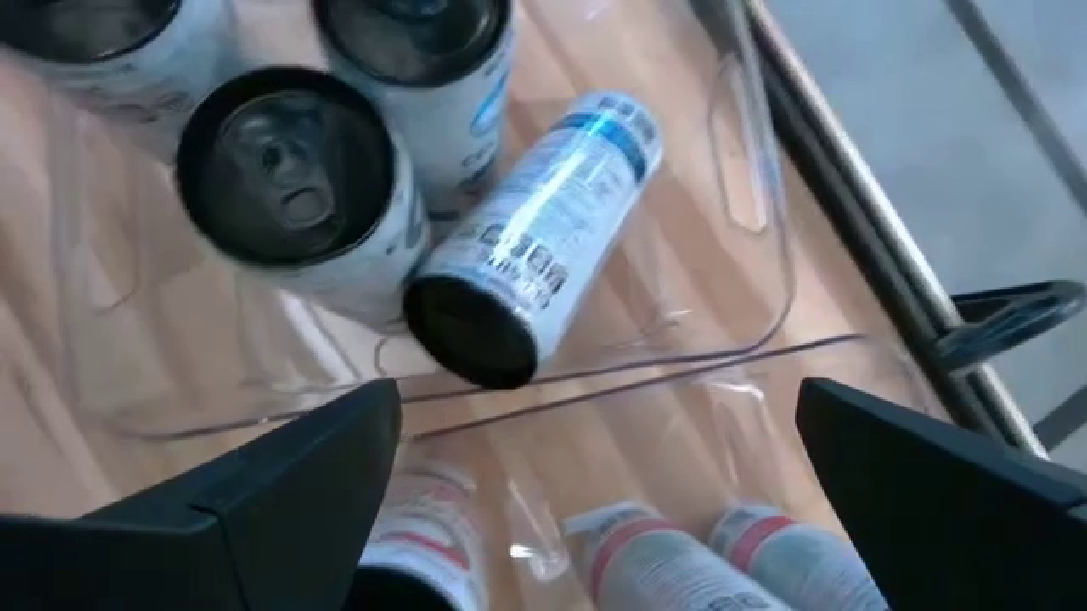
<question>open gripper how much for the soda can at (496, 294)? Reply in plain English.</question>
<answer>Looks like 0.052 metres.</answer>
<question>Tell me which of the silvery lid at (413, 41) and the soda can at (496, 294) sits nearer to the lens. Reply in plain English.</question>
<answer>The silvery lid is closer to the camera.</answer>
